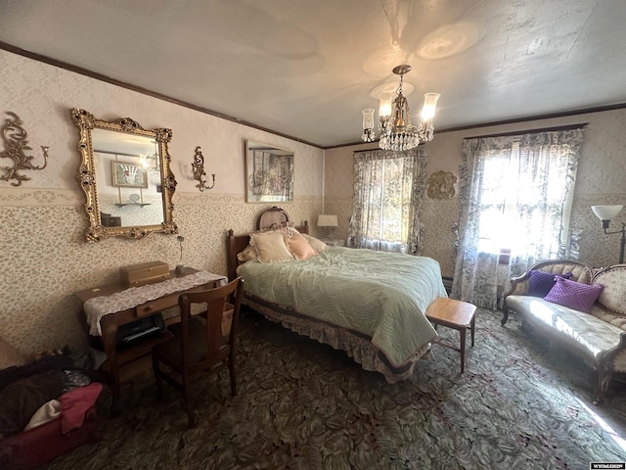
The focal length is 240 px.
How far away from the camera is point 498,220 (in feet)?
11.3

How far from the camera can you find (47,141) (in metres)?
1.84

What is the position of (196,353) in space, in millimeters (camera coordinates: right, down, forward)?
(-834, 848, 1691)

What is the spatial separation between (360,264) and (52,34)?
10.4 feet

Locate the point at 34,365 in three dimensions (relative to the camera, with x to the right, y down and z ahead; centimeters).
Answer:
(-189, 89, 161)

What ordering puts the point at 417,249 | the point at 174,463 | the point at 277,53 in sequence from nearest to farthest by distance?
1. the point at 174,463
2. the point at 277,53
3. the point at 417,249

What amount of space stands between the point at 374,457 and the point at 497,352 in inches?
72.9

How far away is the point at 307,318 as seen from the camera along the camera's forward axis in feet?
7.93

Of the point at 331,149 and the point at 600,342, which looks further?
the point at 331,149

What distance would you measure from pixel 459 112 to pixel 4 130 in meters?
4.30

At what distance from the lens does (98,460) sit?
54.9 inches

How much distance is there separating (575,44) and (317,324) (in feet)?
9.61

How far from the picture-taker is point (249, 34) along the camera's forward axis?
1556mm

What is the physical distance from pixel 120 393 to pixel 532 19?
386 centimetres

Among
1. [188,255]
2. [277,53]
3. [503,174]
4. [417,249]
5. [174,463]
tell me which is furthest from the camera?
[417,249]

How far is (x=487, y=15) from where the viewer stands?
138 centimetres

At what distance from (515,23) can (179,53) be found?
2.25 metres

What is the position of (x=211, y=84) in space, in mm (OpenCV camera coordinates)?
(-958, -1421, 2242)

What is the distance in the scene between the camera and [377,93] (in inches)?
94.8

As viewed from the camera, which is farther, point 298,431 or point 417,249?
point 417,249

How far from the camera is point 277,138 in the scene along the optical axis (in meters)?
3.90

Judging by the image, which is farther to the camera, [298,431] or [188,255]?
[188,255]

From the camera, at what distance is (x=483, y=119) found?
3281 mm
